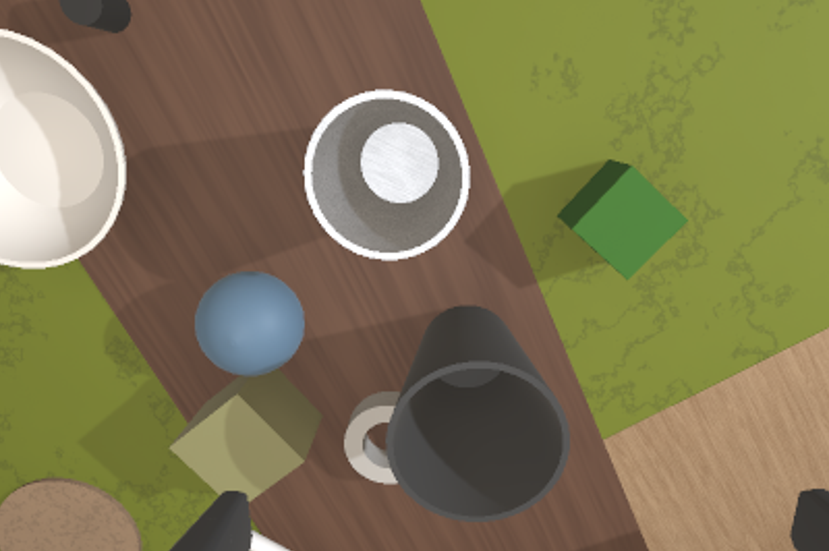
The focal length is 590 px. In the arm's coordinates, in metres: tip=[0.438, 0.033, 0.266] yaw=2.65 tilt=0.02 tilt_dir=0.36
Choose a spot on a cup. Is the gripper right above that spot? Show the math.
Cup: pixel (386, 175)
Where the gripper would land: (465, 234)
Error right in the image ≈ -0.043 m
Error up in the image ≈ 0.034 m
Image right, in the arm's axes = (cos(yaw), sin(yaw)) = (cos(2.65), sin(2.65)) = (-0.882, 0.472)
Image up, in the arm's axes = (-sin(yaw), cos(yaw)) = (-0.472, -0.882)
Move = error right * image right + error up * image up = -0.043 * (-0.882, 0.472) + 0.034 * (-0.472, -0.882) = (0.022, -0.050) m
Goal = tip + move = (0.438, 0.033) + (0.022, -0.050) = (0.460, -0.017) m
Length of the move = sqrt(0.022^2 + (-0.050)^2) = 0.055 m
Lined up (within 0.02 m)? 0.055 >= 0.02, so no
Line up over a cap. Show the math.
Cap: pixel (94, 5)
Where the gripper would land: (465, 234)
Error right in the image ≈ -0.174 m
Error up in the image ≈ 0.112 m
Image right, in the arm's axes = (cos(yaw), sin(yaw)) = (cos(2.65), sin(2.65)) = (-0.882, 0.472)
Image up, in the arm's axes = (-sin(yaw), cos(yaw)) = (-0.472, -0.882)
Move = error right * image right + error up * image up = -0.174 * (-0.882, 0.472) + 0.112 * (-0.472, -0.882) = (0.101, -0.181) m
Goal = tip + move = (0.438, 0.033) + (0.101, -0.181) = (0.539, -0.148) m
Length of the move = sqrt(0.101^2 + (-0.181)^2) = 0.207 m
Lined up before the move (within 0.02 m)? 0.207 >= 0.02, so no
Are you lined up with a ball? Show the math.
Ball: pixel (249, 324)
Where the gripper would land: (465, 234)
Error right in the image ≈ -0.109 m
Error up in the image ≈ -0.034 m
Image right, in the arm's axes = (cos(yaw), sin(yaw)) = (cos(2.65), sin(2.65)) = (-0.882, 0.472)
Image up, in the arm's axes = (-sin(yaw), cos(yaw)) = (-0.472, -0.882)
Move = error right * image right + error up * image up = -0.109 * (-0.882, 0.472) + (-0.034) * (-0.472, -0.882) = (0.112, -0.021) m
Goal = tip + move = (0.438, 0.033) + (0.112, -0.021) = (0.550, 0.012) m
Length of the move = sqrt(0.112^2 + (-0.021)^2) = 0.114 m
Lined up (within 0.02 m)? 0.114 >= 0.02, so no
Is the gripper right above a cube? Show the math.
Cube: pixel (622, 216)
Where the gripper would land: (465, 234)
Error right in the image ≈ 0.075 m
Error up in the image ≈ 0.017 m
Image right, in the arm's axes = (cos(yaw), sin(yaw)) = (cos(2.65), sin(2.65)) = (-0.882, 0.472)
Image up, in the arm's axes = (-sin(yaw), cos(yaw)) = (-0.472, -0.882)
Move = error right * image right + error up * image up = 0.075 * (-0.882, 0.472) + 0.017 * (-0.472, -0.882) = (-0.074, 0.020) m
Goal = tip + move = (0.438, 0.033) + (-0.074, 0.020) = (0.364, 0.053) m
Length of the move = sqrt((-0.074)^2 + 0.020^2) = 0.077 m
Lined up (within 0.02 m)? 0.077 >= 0.02, so no
